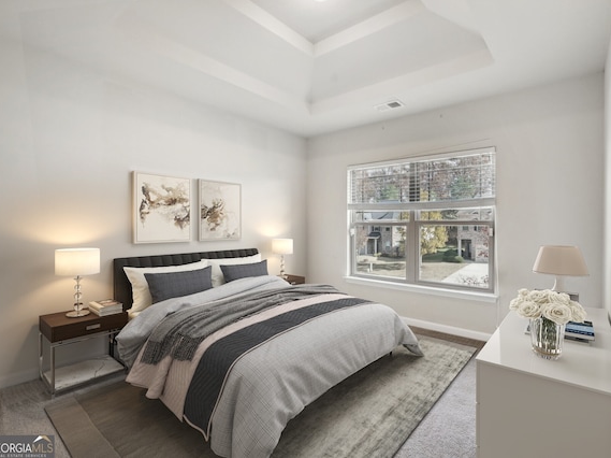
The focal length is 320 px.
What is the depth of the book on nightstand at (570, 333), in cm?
167.4
